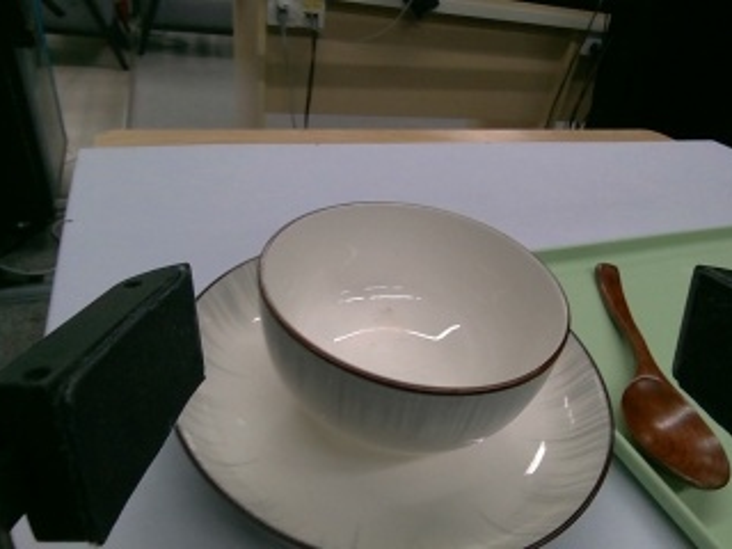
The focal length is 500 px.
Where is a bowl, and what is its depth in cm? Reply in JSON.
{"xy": [415, 307], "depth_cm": 23.6}
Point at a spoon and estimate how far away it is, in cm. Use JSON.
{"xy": [673, 438], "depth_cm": 21.1}
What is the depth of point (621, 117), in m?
1.545
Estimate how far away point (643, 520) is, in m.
0.199
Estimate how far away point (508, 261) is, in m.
0.216
